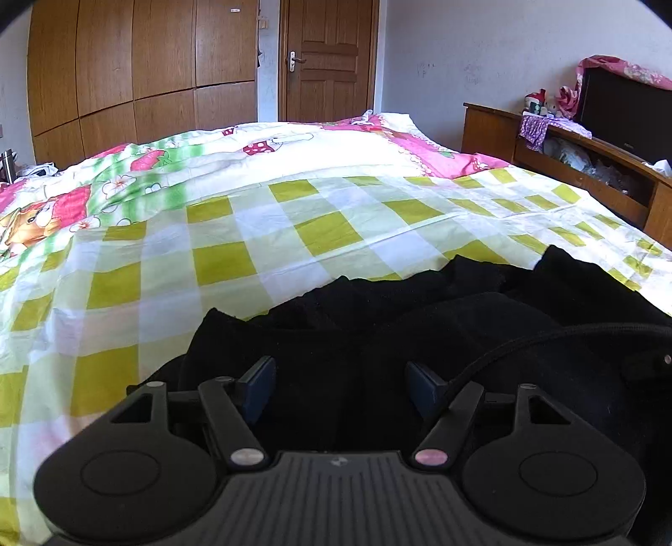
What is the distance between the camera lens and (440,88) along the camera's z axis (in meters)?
1.81

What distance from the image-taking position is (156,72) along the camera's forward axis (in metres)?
1.28

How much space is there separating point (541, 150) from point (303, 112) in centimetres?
199.0

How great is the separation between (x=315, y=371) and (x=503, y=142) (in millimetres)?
1327

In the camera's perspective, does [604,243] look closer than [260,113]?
Yes

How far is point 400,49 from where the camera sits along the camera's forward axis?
201.1 centimetres

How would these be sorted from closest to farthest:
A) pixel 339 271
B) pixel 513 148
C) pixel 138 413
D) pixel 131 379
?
pixel 138 413 → pixel 131 379 → pixel 339 271 → pixel 513 148

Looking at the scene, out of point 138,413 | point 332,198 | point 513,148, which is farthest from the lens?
point 513,148

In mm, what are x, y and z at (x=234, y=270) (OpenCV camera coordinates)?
(-91, -20, 265)

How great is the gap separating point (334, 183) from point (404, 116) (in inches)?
32.74

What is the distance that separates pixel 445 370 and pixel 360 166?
38.7 cm

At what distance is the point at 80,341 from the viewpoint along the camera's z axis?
0.17m

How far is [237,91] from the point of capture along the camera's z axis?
1606mm

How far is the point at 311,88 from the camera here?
7.200ft

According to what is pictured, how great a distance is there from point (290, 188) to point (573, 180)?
3.266ft

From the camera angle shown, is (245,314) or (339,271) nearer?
(245,314)

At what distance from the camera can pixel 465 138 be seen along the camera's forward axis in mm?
1259

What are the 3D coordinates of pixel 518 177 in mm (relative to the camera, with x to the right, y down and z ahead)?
(366, -235, 532)

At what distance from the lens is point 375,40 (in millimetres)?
2100

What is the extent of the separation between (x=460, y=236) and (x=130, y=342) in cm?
31.0

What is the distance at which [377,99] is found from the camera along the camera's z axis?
2.47 metres

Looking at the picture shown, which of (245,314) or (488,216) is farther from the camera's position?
(488,216)

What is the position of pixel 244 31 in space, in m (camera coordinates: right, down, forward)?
(-0.585, -1.619, 1.367)
